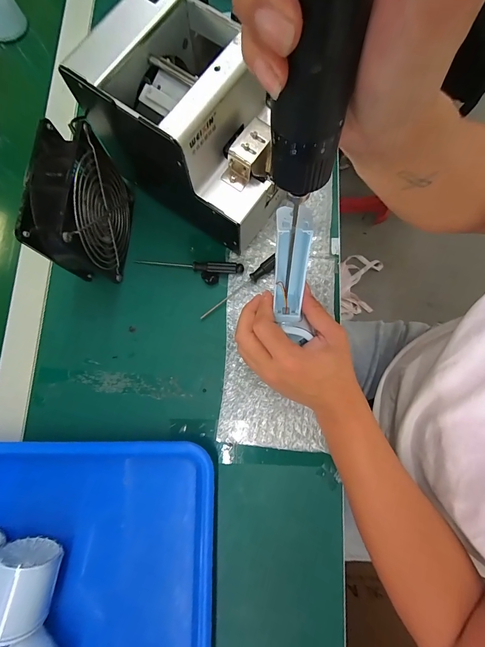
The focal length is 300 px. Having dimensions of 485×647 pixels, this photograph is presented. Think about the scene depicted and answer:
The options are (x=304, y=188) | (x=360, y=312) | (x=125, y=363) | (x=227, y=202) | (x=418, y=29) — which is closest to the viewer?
(x=418, y=29)

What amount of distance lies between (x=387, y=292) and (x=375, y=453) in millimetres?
949

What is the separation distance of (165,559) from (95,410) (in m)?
0.174

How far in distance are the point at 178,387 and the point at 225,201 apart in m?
0.205

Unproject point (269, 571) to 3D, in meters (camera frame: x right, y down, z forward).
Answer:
(0.027, 0.252, 0.307)

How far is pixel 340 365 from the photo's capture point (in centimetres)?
27.5

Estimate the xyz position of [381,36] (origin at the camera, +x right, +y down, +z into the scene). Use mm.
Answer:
(49, -101, 106)

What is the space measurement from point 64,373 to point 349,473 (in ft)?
1.056

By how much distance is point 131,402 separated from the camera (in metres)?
0.336

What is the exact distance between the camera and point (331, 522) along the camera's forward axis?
31.3 centimetres

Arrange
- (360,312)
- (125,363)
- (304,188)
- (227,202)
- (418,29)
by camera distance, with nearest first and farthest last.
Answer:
(418,29)
(304,188)
(227,202)
(125,363)
(360,312)

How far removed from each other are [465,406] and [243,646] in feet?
1.012

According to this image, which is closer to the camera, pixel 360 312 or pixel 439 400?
pixel 439 400

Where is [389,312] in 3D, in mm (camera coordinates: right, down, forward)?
(539, -40, 1109)

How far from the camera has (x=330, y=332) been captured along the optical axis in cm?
27.8

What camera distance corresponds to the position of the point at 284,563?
30.8 cm

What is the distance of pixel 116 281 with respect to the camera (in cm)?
35.7

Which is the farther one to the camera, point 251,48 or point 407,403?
point 407,403

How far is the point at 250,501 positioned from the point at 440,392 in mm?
225

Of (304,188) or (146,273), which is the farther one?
(146,273)

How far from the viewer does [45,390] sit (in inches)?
13.36

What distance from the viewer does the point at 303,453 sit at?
32.4 centimetres

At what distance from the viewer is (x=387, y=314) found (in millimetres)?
1108
